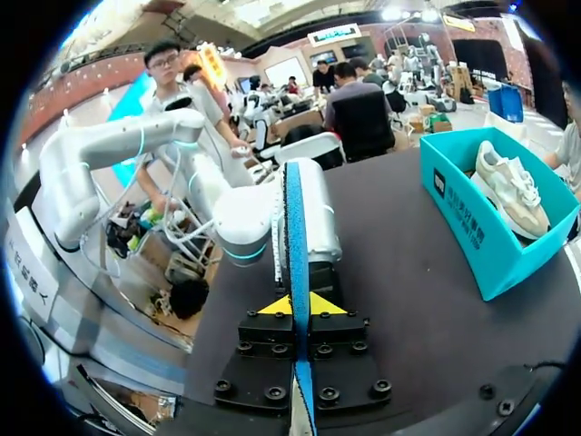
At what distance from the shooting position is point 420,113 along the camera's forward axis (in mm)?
2550

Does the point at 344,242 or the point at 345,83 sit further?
the point at 345,83

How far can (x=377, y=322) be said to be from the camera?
27.4 centimetres

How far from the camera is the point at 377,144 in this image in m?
1.46

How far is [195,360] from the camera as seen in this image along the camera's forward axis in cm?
32.5

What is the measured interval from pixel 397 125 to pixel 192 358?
10.541 feet

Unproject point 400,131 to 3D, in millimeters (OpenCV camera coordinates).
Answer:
(1347, -1274, 2171)

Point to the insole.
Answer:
(296, 244)

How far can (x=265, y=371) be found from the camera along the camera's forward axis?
5.5 centimetres

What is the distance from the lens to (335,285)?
0.24m

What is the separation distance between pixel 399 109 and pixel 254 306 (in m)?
2.56

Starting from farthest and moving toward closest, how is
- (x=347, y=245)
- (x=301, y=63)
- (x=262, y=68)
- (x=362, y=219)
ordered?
1. (x=262, y=68)
2. (x=301, y=63)
3. (x=362, y=219)
4. (x=347, y=245)

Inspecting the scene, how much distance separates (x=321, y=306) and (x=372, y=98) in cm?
154.2

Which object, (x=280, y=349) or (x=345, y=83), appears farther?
(x=345, y=83)

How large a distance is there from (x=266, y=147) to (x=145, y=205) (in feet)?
7.14

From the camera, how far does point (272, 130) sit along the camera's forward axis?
3037 mm

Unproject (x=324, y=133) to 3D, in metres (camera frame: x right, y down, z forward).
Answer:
(0.125, -0.532, 1.032)

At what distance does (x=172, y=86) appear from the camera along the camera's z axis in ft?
1.99
